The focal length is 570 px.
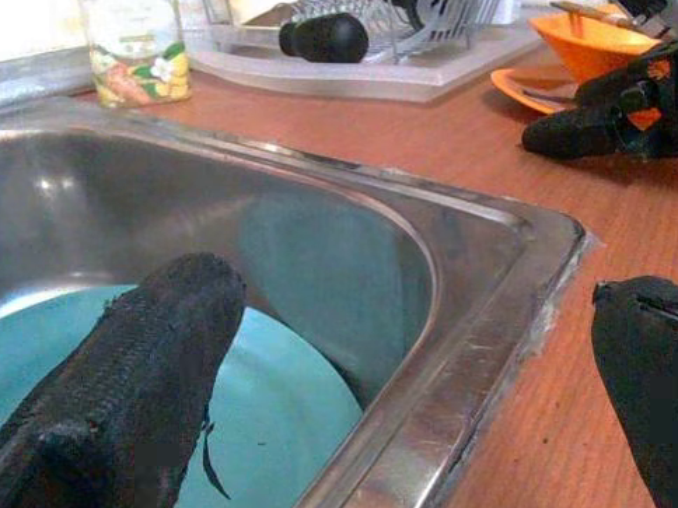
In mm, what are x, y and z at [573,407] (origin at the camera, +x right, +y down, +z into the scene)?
(75, 49, 177)

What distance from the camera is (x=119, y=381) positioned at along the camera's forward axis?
0.067 meters

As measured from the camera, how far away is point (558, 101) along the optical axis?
414 millimetres

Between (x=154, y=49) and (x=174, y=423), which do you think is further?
(x=154, y=49)

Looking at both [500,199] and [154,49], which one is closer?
[500,199]

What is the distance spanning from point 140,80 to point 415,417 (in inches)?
15.59

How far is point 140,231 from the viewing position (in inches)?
16.84

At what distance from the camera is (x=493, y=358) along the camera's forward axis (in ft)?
0.617

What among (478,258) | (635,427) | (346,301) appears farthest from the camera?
(346,301)

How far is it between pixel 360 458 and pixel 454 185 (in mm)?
198

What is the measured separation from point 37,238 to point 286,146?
205mm

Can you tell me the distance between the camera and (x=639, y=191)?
30.7 cm

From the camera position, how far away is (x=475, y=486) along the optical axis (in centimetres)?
15.5

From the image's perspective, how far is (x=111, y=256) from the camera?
443 mm

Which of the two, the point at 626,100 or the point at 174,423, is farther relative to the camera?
the point at 626,100

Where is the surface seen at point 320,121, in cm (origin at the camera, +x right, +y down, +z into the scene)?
(-1.4, -10.2, 43.0)

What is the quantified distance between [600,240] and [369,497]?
18.0 centimetres

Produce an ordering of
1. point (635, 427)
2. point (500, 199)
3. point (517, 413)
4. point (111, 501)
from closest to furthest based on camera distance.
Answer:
point (111, 501)
point (635, 427)
point (517, 413)
point (500, 199)

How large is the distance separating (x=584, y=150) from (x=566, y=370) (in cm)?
18.2

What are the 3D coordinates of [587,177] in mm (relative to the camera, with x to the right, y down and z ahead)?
(146, -45, 322)

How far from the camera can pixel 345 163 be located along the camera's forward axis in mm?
339

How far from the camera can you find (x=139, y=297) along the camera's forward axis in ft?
0.266

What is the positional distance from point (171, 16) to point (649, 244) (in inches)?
15.43
